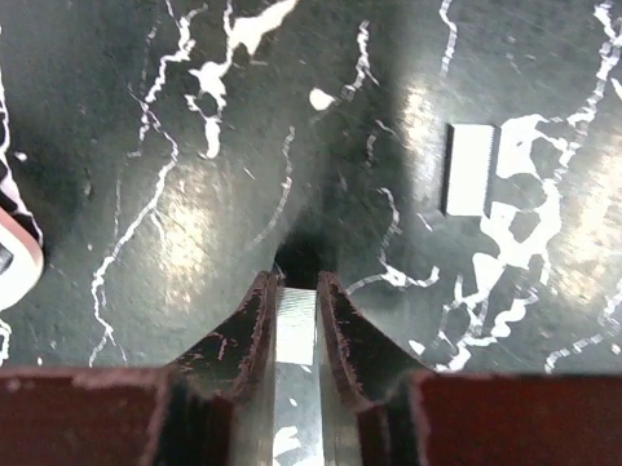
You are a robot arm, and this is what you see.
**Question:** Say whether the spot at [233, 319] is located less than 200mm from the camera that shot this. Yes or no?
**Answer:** Yes

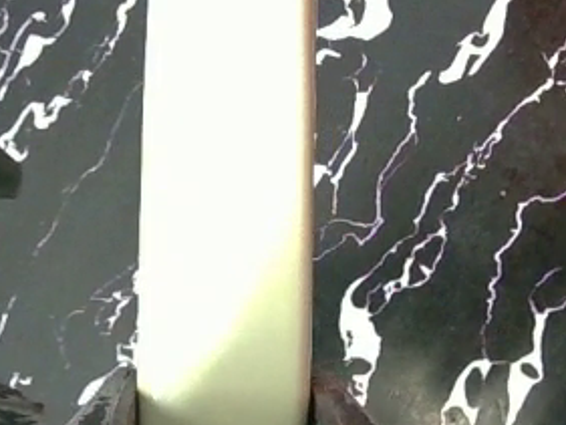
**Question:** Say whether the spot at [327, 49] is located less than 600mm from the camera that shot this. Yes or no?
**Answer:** Yes

